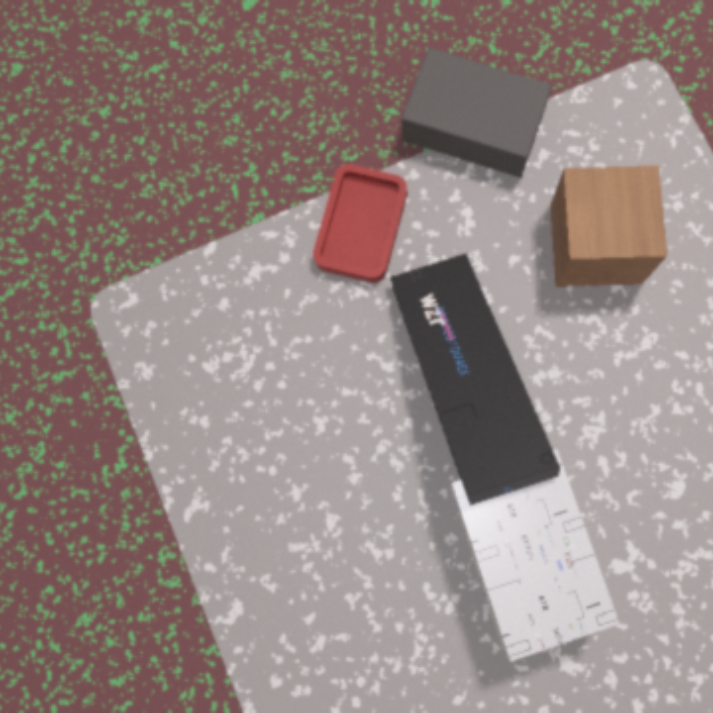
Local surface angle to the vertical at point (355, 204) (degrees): 90°
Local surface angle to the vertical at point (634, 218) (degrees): 90°
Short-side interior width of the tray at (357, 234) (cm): 4 cm
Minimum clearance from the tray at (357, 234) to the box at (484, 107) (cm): 3 cm
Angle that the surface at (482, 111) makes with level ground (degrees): 0°
